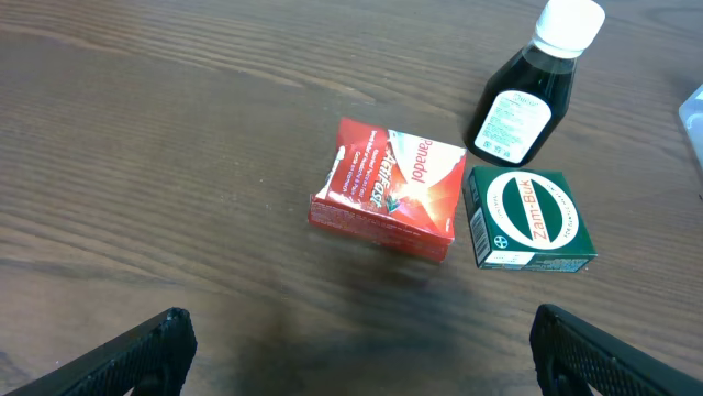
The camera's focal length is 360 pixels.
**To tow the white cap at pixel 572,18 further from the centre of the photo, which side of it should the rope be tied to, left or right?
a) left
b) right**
b)

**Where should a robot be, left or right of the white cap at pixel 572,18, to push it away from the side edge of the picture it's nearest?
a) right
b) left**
a)

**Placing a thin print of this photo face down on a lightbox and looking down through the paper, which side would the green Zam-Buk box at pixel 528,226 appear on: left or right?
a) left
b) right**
a)

